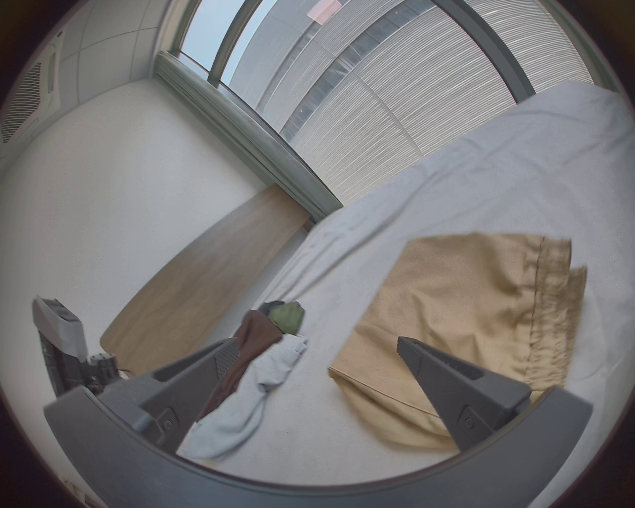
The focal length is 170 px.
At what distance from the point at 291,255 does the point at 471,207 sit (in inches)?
42.03

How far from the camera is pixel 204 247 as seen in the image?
2.766ft

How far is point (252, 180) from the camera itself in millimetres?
1255

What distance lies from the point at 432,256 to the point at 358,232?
376mm

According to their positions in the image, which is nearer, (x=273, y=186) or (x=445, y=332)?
(x=445, y=332)

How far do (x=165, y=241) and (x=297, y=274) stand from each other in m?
0.766

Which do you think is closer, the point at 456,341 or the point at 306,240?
the point at 456,341

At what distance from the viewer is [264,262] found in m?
1.010

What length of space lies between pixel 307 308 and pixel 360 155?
0.981 meters

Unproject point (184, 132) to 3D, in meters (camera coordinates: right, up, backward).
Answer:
(-1.054, 0.967, -0.967)

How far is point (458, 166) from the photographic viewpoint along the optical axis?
1.265 feet

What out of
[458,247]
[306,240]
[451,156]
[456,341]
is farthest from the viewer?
[306,240]

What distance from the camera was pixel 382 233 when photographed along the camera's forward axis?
45.2cm

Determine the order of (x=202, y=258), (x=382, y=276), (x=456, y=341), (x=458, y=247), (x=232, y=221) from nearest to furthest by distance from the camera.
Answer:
1. (x=456, y=341)
2. (x=458, y=247)
3. (x=382, y=276)
4. (x=202, y=258)
5. (x=232, y=221)

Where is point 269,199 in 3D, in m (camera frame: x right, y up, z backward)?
(-0.347, 0.396, -1.194)

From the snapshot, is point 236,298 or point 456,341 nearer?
point 456,341

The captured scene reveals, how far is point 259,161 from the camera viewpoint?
1.165m

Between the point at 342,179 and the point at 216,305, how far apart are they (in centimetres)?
110.2

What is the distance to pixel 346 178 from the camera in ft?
3.651

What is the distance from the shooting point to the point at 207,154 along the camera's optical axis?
1.063 metres

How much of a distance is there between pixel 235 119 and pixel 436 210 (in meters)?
1.368

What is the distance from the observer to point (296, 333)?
0.391m

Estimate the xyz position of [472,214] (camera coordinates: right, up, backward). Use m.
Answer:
(0.280, 0.071, -0.237)
